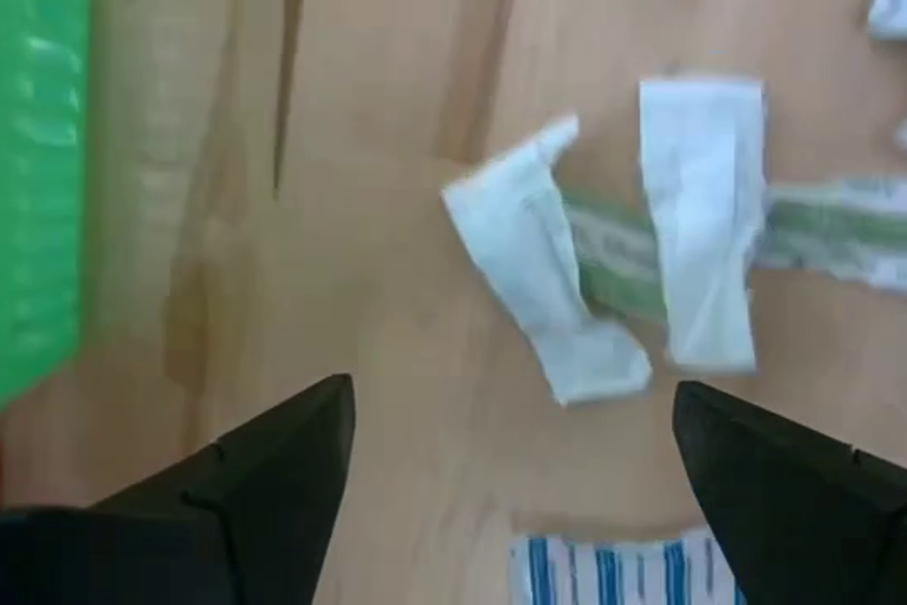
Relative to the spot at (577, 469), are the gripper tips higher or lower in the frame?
higher

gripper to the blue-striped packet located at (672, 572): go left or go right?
right

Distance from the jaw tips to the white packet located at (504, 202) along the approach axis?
1.7 cm

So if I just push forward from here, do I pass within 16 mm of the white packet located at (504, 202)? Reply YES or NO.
NO

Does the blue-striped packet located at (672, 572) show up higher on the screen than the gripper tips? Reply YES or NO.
NO

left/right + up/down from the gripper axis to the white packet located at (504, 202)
0.3 cm left and 3.7 cm up

